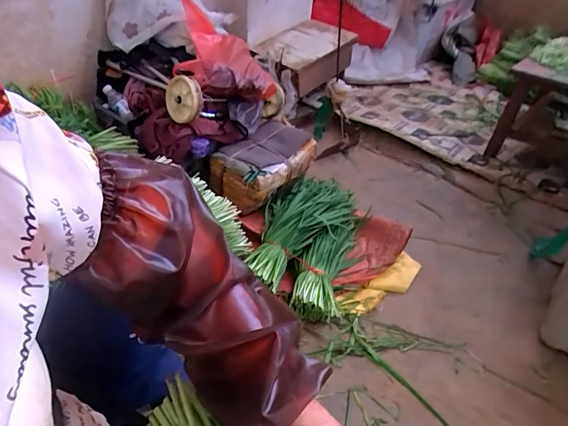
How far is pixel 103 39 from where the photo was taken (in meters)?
1.334

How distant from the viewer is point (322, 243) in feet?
3.897

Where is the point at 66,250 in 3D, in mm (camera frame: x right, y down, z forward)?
(-133, 23, 229)

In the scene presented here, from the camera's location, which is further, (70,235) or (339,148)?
(339,148)

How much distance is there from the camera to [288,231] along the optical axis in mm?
1175

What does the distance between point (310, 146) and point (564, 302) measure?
0.841m

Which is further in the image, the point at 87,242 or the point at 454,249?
the point at 454,249

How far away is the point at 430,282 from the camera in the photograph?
126.2cm

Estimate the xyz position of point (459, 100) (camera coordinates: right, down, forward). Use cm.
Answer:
(96.3, -62.4, 228.7)

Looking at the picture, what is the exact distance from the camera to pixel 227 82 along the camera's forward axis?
118.1 cm

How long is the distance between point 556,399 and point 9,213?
119.4 centimetres

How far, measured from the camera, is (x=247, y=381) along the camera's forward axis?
30.0 cm

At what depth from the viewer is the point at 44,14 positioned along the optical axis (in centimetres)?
112.9

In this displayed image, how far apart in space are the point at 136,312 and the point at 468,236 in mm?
1359

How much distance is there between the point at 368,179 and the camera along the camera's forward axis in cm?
172.4

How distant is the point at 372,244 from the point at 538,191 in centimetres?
75.3

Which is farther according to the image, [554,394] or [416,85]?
[416,85]

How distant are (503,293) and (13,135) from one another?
4.398ft

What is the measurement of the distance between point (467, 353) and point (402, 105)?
1.616m

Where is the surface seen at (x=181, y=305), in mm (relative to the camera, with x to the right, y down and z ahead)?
(-79, 71, 298)

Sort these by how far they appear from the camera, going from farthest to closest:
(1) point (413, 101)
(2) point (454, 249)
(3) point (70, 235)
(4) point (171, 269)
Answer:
(1) point (413, 101), (2) point (454, 249), (4) point (171, 269), (3) point (70, 235)

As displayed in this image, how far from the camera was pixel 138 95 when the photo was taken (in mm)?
1184

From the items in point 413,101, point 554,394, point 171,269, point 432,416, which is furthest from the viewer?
point 413,101
